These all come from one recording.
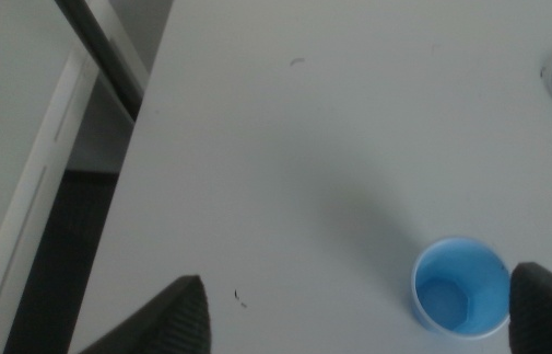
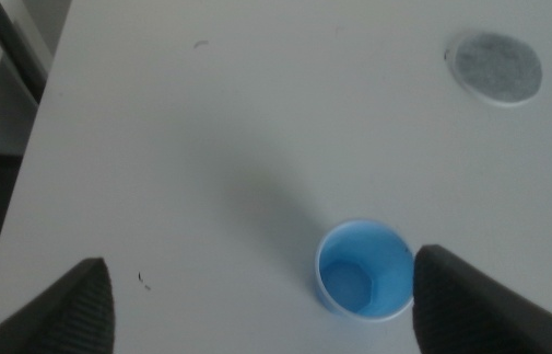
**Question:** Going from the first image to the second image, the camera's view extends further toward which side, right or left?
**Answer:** right

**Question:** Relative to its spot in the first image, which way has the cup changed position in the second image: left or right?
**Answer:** left

